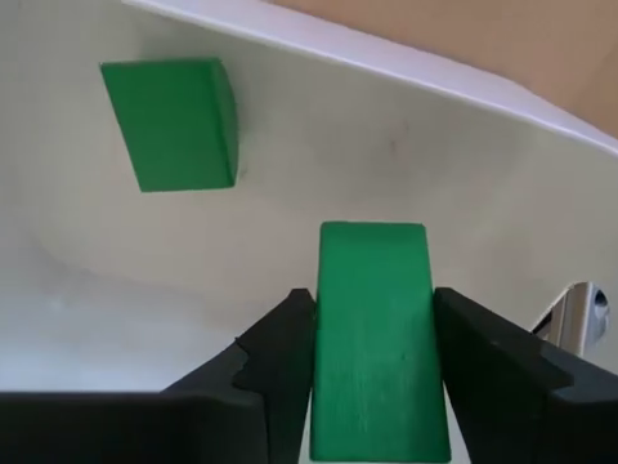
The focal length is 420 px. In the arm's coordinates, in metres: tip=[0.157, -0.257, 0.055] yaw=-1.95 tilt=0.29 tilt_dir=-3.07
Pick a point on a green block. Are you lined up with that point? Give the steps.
Green block: at (377, 338)
Going straight down, the gripper lands at: (369, 309)
Offset right in the picture: about -0.002 m
Offset up in the picture: about 0.008 m, ignoring height (the point only appears below the landing spot because of the viewpoint)
Picture right, in the arm's axes = (cos(yaw), sin(yaw)) = (cos(-1.95), sin(-1.95)) = (-0.370, -0.929)
Picture up, in the arm's axes = (-sin(yaw), cos(yaw)) = (0.929, -0.370)
Move = offset right * picture right + offset up * picture up = -0.002 * (-0.370, -0.929) + 0.008 * (0.929, -0.370) = (0.008, -0.001) m
Goal = tip + move = (0.157, -0.257) + (0.008, -0.001) = (0.165, -0.258) m
Length of the move = sqrt(0.008^2 + (-0.001)^2) = 0.008 m
Lined up (within 0.02 m)? 0.008 < 0.02, so yes
